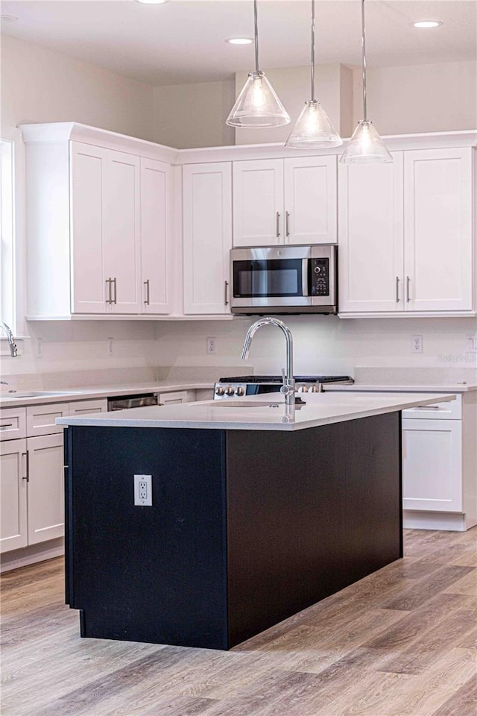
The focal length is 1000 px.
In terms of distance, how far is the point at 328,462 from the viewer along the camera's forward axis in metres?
4.41

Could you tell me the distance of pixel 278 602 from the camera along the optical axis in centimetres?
397

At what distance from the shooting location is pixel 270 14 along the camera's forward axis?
540cm

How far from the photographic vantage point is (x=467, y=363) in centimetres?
635

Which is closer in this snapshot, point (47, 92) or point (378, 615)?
point (378, 615)

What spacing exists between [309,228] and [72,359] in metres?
1.71

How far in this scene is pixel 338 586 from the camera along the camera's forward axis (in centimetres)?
450

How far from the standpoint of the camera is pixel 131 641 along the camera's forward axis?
376 centimetres

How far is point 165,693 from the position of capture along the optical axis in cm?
318

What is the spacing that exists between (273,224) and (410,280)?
959mm

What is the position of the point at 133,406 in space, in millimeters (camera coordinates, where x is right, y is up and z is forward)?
(-609, -284, 5820)

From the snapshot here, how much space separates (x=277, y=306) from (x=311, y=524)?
2.39 metres

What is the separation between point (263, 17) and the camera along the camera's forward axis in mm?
5457

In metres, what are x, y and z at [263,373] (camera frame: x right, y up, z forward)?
(0.17, -0.11, 6.88)

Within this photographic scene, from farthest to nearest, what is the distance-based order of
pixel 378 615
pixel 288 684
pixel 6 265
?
pixel 6 265
pixel 378 615
pixel 288 684

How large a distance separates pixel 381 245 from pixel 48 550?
2711 mm

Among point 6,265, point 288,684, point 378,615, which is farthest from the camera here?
point 6,265

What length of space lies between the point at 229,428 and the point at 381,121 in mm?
3725

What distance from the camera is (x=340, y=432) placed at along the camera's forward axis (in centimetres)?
454

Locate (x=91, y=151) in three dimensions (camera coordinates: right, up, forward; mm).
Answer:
(-854, 1199, 5801)

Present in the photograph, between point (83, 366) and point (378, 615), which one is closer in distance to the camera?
point (378, 615)

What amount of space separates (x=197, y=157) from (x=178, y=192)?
265 millimetres
